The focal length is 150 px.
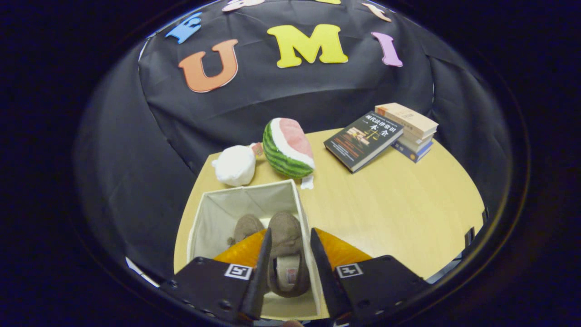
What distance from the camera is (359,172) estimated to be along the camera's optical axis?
451mm

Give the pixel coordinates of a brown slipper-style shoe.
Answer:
[285,254]

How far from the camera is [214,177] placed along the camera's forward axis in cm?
57.1

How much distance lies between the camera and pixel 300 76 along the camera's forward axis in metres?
0.568

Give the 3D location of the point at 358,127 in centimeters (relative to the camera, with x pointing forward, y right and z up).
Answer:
(50.1, 24.3, 16.5)

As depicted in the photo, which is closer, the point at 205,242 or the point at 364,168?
the point at 205,242

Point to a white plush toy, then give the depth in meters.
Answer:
(234, 165), 0.440 meters

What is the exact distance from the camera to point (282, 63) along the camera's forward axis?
51.2 cm

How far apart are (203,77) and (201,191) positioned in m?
0.644

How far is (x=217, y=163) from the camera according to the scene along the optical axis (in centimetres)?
46.6

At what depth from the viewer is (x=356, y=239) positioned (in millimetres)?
280

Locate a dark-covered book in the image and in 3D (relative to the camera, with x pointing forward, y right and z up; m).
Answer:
[363,141], at (0.459, 0.238, 0.098)

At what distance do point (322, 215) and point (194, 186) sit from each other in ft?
1.840

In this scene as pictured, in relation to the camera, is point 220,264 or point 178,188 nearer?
point 220,264

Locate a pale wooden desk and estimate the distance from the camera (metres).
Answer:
(390, 209), 0.318 metres

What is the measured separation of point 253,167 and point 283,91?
441 millimetres

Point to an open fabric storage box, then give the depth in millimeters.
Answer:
[218, 213], 294 millimeters

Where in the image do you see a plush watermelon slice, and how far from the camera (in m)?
(288, 147), 0.418 m

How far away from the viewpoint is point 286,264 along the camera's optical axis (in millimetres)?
247

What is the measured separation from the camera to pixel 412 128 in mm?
387

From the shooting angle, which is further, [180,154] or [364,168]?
[180,154]

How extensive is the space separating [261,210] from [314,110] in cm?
60.1

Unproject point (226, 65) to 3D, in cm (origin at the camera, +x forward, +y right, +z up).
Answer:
(47.6, -33.2, 56.0)
